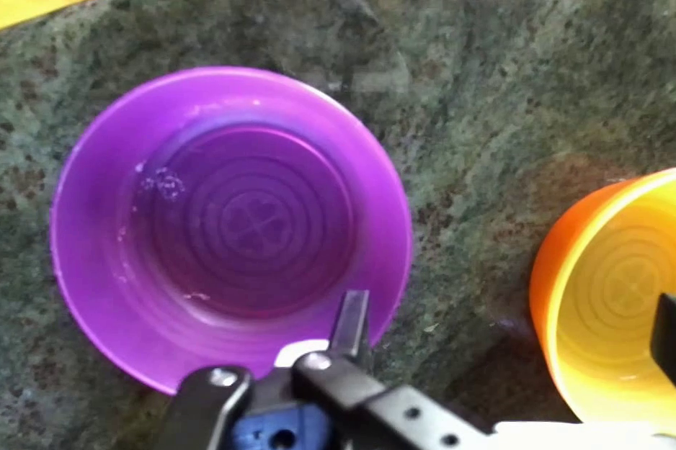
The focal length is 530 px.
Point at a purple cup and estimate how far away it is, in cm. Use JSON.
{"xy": [231, 209], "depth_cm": 22.1}
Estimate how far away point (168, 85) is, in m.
0.168
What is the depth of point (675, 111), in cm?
24.7
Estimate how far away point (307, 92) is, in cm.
17.5
